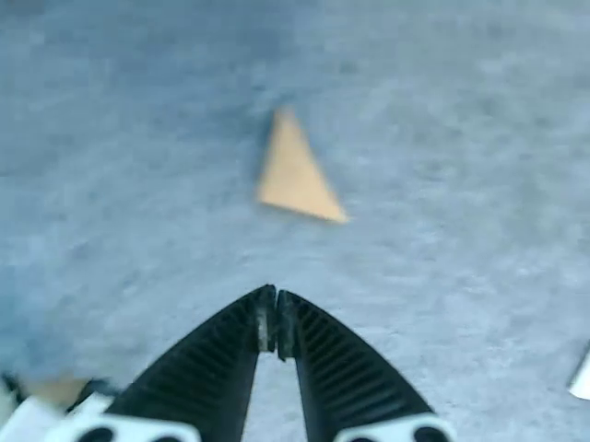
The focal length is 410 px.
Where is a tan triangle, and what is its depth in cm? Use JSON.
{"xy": [293, 184], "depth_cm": 15.0}
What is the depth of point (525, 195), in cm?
15.9
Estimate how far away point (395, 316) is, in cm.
18.2
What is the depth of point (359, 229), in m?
0.17
